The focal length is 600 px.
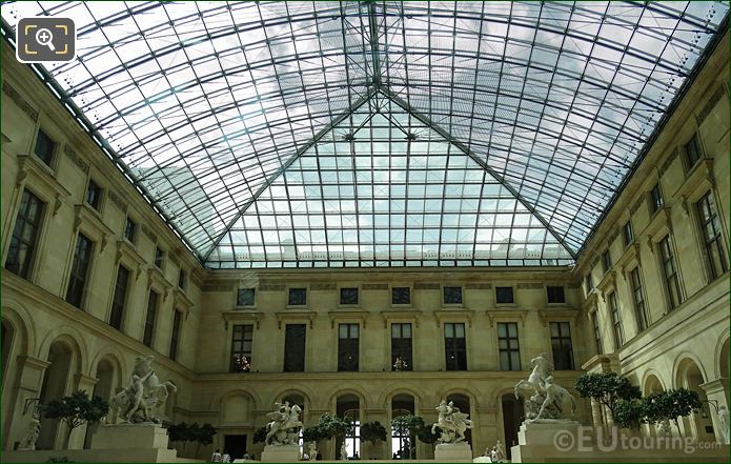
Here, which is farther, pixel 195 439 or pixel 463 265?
pixel 463 265

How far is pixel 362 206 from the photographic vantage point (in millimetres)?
46938

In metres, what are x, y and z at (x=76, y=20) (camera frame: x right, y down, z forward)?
(-12.11, -8.85, 25.14)

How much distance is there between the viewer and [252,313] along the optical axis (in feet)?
152

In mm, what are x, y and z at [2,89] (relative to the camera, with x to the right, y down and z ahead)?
(-13940, -5455, 23062)

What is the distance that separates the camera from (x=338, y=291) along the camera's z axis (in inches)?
1869

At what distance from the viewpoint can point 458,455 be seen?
27.0 m

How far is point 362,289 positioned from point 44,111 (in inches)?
1077

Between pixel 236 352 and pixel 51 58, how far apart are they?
28.3 meters

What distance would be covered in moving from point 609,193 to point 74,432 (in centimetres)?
3377

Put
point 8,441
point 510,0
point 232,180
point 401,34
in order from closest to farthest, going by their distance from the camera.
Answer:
point 8,441
point 510,0
point 401,34
point 232,180

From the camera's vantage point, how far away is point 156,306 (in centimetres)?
3894

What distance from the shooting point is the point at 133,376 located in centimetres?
2334

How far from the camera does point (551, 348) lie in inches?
1790

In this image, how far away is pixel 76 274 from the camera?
29.2 meters

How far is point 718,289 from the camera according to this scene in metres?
24.0

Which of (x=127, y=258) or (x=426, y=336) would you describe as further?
(x=426, y=336)

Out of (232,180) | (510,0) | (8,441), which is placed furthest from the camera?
(232,180)

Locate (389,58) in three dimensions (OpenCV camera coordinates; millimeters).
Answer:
(1428, -10244, 35438)

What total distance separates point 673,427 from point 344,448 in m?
19.8

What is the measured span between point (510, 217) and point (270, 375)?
72.3ft

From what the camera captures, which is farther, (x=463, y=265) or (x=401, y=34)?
(x=463, y=265)

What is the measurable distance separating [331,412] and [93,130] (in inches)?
998
